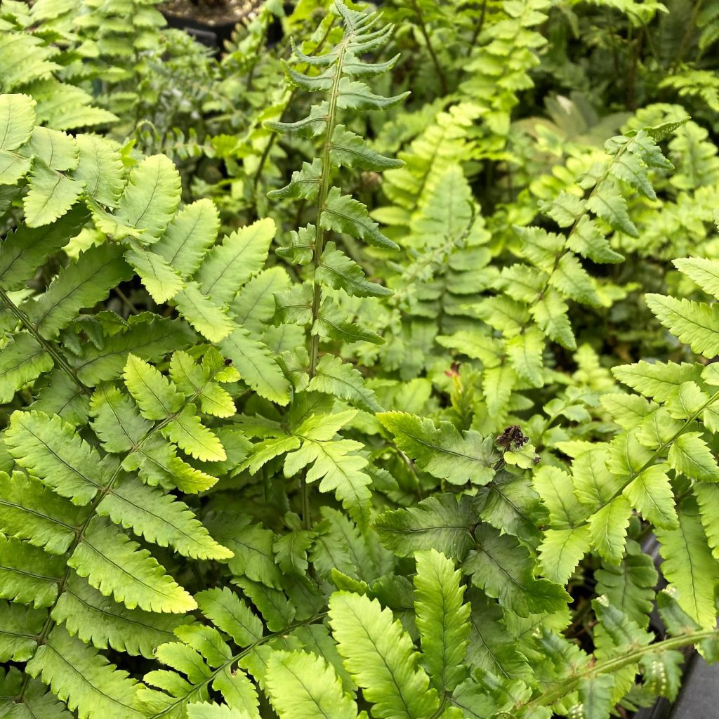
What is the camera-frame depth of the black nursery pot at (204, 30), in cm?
85.1
